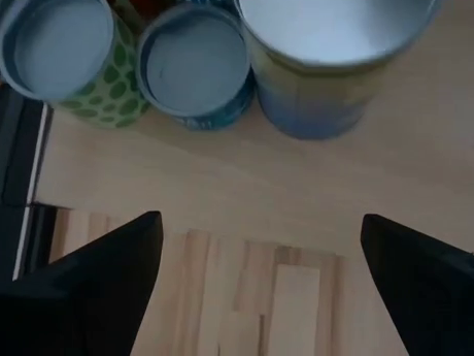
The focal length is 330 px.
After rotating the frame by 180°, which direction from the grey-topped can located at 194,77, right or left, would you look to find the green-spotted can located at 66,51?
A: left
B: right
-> B
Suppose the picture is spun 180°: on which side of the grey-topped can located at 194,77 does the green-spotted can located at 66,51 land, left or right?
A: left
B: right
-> B
